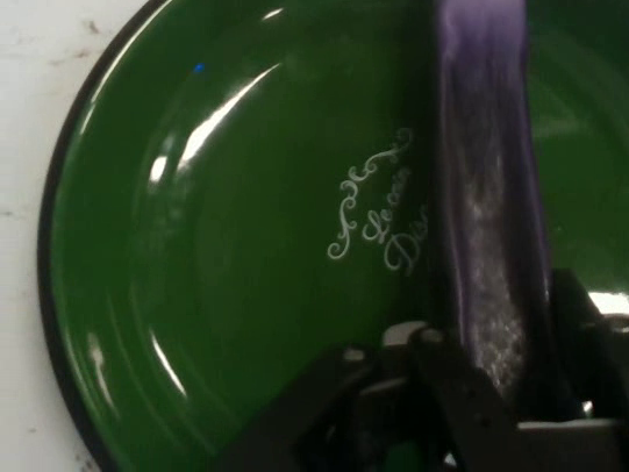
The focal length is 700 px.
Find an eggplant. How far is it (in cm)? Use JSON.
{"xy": [481, 193], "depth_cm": 18.5}
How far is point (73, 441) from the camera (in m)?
0.21
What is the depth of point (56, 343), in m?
0.19
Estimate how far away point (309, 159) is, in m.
0.24
